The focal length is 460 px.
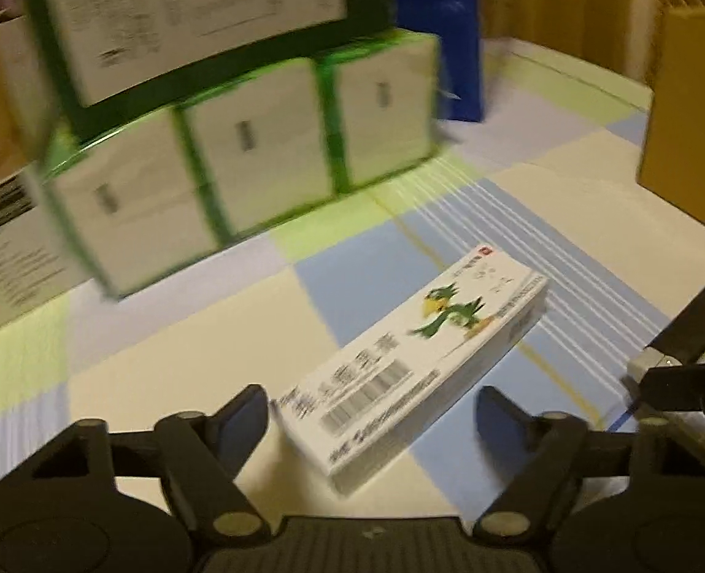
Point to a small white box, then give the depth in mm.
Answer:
(415,358), 169 mm

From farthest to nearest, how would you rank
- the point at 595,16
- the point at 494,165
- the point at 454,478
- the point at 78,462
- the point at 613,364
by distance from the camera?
the point at 595,16
the point at 494,165
the point at 613,364
the point at 454,478
the point at 78,462

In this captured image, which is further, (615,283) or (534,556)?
(615,283)

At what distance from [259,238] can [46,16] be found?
0.182m

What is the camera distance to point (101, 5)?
16.4 cm

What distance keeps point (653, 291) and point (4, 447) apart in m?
0.360

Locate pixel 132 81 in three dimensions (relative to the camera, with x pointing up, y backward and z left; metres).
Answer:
(0.102, -0.196, 0.112)

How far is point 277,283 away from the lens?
0.247 metres

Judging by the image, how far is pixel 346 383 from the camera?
0.166 metres

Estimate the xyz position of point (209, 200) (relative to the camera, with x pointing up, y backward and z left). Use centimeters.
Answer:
(4.9, -25.2, 8.2)

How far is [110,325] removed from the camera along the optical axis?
240 mm

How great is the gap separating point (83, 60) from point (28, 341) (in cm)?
17.3

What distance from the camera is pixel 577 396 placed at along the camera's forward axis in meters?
0.174

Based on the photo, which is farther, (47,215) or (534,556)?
(47,215)

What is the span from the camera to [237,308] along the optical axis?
23.8 centimetres

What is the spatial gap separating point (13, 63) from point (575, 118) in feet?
1.374

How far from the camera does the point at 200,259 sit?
0.272 meters

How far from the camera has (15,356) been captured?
23.1 centimetres
